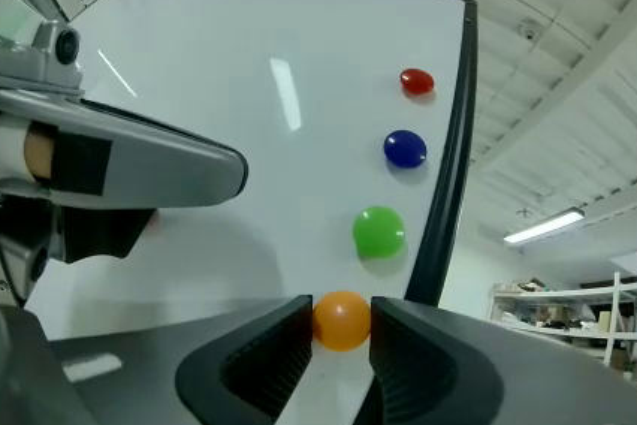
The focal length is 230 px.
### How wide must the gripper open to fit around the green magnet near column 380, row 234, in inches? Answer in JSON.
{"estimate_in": 1.1}

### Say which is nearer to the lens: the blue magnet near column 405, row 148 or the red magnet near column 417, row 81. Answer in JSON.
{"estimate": "blue magnet"}

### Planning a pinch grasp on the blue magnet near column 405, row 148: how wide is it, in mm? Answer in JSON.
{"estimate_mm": 27}

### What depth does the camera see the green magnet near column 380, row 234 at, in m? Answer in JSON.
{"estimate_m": 0.117}

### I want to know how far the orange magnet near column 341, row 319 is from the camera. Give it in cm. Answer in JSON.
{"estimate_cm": 9.9}

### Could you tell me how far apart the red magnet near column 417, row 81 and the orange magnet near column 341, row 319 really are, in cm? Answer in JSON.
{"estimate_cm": 17.6}

